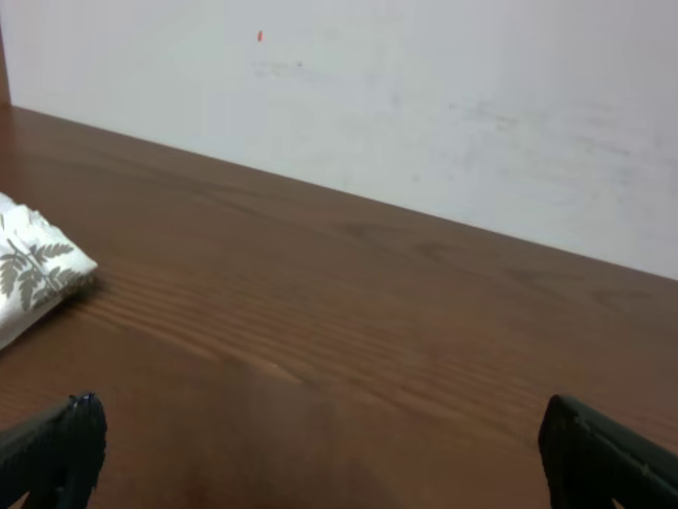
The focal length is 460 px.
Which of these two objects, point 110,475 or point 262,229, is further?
point 262,229

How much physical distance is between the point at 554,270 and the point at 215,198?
1.349 ft

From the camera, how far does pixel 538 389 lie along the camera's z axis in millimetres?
374

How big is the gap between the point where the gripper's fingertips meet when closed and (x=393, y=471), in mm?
212

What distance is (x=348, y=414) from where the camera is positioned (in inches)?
12.10

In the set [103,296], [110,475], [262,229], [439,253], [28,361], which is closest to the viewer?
[110,475]

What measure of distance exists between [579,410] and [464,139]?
0.521 metres

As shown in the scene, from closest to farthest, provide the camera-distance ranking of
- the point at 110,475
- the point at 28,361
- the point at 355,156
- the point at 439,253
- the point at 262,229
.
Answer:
the point at 110,475
the point at 28,361
the point at 262,229
the point at 439,253
the point at 355,156

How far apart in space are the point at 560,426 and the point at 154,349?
0.286 meters

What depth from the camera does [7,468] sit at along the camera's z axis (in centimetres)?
6.8

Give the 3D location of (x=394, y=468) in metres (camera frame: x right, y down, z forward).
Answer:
(0.034, 0.131, 0.281)

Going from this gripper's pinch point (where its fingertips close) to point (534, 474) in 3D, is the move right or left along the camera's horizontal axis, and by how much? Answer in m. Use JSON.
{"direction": "right", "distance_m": 0.132}

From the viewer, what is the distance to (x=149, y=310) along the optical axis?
347mm

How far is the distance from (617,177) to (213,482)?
0.557 metres

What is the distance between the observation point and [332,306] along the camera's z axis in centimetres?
40.5

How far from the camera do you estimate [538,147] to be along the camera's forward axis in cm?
55.9

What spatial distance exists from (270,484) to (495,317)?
279 millimetres

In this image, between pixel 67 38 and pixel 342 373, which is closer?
pixel 342 373

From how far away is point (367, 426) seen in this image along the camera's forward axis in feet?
0.996

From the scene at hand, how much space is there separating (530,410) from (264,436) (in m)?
0.203

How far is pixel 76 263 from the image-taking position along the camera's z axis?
0.301 metres

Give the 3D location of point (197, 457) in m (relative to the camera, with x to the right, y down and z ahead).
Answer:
(-0.081, 0.116, 0.257)

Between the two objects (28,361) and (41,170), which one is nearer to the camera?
(28,361)

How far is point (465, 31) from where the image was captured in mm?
510

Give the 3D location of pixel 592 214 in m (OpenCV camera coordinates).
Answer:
(0.318, -0.051, 0.590)

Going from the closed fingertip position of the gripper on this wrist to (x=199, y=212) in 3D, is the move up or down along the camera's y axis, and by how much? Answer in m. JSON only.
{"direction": "up", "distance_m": 0.079}

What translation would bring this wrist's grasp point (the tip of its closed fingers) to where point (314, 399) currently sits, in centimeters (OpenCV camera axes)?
(-1.2, 6.5, 21.7)
